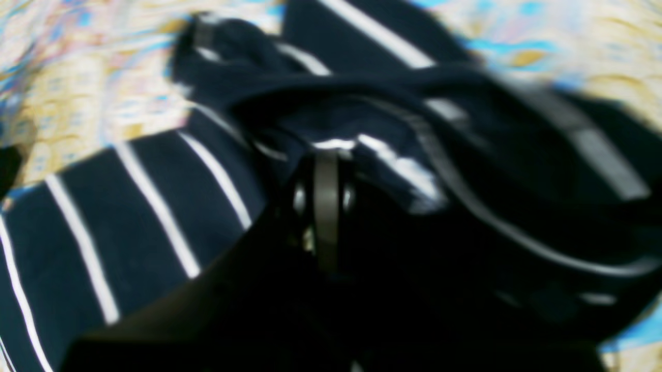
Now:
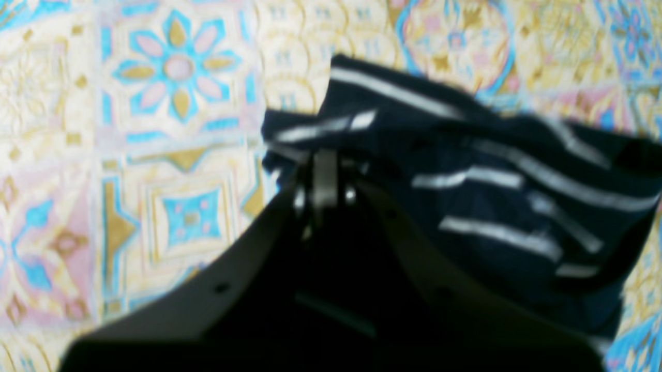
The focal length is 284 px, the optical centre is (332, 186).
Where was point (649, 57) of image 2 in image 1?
out of view
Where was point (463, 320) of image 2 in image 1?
on the gripper
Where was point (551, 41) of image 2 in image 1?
out of view
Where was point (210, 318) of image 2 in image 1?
on the gripper
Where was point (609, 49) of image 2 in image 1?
out of view
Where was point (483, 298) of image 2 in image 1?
on the gripper
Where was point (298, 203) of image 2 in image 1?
on the gripper
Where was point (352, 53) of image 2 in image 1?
out of view
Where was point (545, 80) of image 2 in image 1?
out of view
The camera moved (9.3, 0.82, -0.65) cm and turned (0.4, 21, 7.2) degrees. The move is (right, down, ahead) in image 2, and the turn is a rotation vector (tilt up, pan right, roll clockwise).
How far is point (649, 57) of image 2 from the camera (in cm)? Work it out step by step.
Match in image 1: out of view, so can't triangulate
Depth by eye ≈ 22.8 cm
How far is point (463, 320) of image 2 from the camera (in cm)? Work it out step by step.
Match in image 1: it moves with the camera, so can't triangulate
Depth by eye ≈ 5.0 cm
